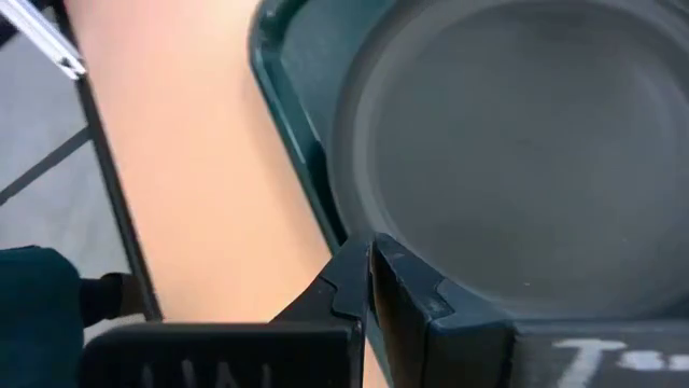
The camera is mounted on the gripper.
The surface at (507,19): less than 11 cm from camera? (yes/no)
No
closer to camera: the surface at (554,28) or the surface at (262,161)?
It's the surface at (554,28).
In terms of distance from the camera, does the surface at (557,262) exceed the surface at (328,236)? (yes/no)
No
